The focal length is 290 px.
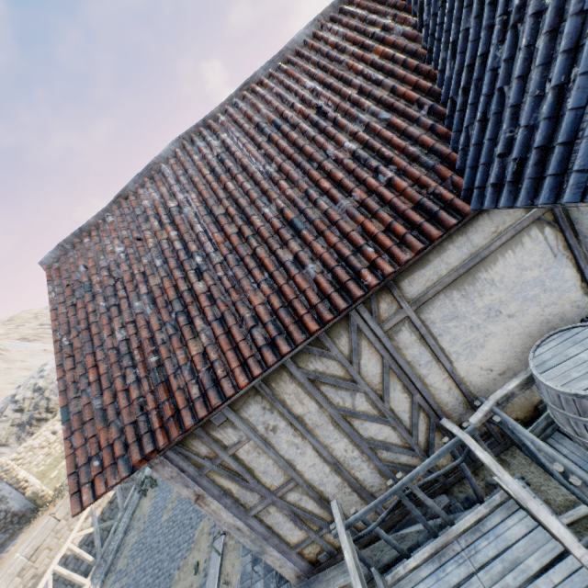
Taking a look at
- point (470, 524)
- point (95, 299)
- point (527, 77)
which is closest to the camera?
point (527, 77)

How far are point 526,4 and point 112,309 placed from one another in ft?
17.8

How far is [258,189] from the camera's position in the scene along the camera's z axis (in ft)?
13.2

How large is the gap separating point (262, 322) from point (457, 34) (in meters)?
3.71

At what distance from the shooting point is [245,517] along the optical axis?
3674 millimetres

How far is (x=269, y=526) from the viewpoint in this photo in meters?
3.79

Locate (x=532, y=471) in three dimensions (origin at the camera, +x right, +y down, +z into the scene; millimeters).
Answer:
(2786, 2077, 3436)

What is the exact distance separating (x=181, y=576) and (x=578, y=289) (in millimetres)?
7989

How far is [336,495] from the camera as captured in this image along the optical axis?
12.3ft

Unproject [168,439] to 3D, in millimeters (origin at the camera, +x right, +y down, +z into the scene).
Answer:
(-1360, 1579, 3188)

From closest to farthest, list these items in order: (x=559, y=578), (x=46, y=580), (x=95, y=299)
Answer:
(x=559, y=578)
(x=95, y=299)
(x=46, y=580)

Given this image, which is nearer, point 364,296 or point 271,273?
point 364,296

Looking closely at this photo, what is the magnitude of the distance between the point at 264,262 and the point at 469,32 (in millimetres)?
3137

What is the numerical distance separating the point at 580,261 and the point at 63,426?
642 cm

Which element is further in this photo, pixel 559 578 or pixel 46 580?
pixel 46 580

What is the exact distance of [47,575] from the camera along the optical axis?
6.59 meters

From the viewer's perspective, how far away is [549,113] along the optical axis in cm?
204

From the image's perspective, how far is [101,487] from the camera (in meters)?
3.26

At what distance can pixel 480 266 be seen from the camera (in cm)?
314

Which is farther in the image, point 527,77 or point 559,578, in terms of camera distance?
point 559,578

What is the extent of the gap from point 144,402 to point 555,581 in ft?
14.4

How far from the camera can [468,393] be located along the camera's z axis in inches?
138

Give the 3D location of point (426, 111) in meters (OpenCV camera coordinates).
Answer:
(1.55, -2.13, 3.44)
